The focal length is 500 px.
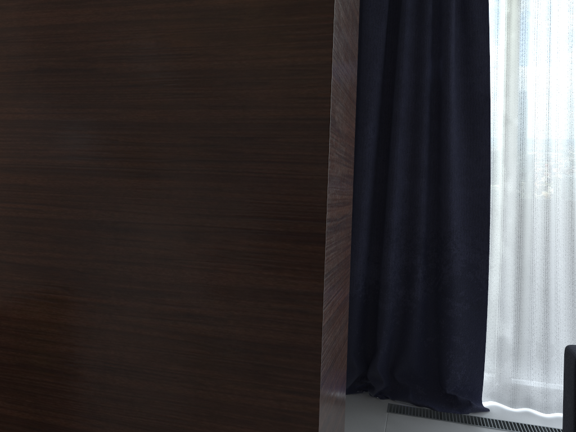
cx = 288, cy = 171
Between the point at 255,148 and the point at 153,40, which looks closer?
the point at 255,148

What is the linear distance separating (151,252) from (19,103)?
1.96 feet

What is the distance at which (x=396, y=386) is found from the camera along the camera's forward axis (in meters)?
2.73

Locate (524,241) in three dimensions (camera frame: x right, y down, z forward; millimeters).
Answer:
(1241, 367, 2606)

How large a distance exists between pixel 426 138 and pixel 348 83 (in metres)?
1.37

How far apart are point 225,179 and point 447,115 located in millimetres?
1760

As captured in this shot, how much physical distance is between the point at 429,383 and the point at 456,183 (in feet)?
3.61

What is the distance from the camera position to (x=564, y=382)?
82.9 inches

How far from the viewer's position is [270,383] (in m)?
1.21

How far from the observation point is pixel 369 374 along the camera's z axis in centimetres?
273

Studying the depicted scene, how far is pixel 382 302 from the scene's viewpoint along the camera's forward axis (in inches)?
106

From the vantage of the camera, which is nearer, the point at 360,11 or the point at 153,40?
the point at 153,40

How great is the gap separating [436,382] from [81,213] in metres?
2.17

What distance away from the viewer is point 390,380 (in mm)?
2748

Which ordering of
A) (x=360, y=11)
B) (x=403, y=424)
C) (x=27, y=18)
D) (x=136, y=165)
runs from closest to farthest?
(x=136, y=165)
(x=27, y=18)
(x=403, y=424)
(x=360, y=11)

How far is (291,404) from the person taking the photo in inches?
46.9

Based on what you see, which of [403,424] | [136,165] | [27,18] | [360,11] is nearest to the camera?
[136,165]

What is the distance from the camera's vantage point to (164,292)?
129cm

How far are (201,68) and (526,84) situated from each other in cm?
201

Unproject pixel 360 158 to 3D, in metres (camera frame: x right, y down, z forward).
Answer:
(0.40, -0.07, 2.76)

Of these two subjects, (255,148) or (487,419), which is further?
(487,419)

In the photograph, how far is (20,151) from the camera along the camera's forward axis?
1.43 metres

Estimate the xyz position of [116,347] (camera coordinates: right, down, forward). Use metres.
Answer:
(-0.46, 0.47, 1.32)
